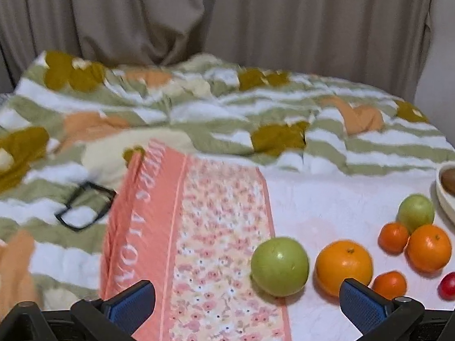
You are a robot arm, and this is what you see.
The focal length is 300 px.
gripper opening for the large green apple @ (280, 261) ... 53 mm
